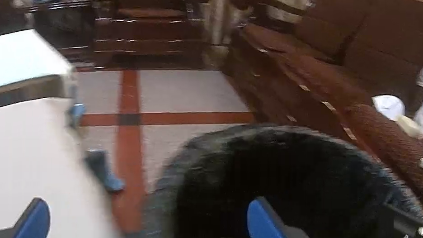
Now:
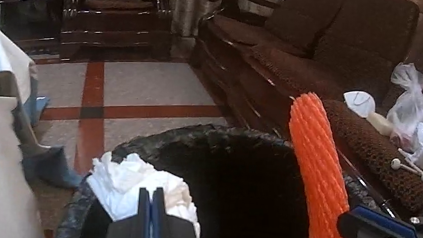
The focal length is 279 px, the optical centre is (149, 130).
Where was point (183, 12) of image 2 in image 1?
[213, 20]
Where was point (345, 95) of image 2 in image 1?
[374, 99]
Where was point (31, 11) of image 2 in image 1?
[63, 20]
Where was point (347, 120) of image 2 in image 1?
[377, 123]
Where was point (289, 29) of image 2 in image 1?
[317, 35]
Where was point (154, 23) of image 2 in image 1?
[186, 32]
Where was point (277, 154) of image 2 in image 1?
[326, 150]
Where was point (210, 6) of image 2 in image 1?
[239, 14]
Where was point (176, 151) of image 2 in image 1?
[236, 147]
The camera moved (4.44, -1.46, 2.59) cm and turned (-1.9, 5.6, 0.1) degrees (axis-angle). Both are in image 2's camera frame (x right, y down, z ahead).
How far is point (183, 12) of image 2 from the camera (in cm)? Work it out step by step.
In image 1: (213, 20)
Lens distortion: too large to triangulate
Depth ≈ 259.7 cm
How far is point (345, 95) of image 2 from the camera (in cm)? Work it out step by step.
In image 1: (374, 99)
Lens distortion: too large to triangulate
Depth ≈ 81.0 cm
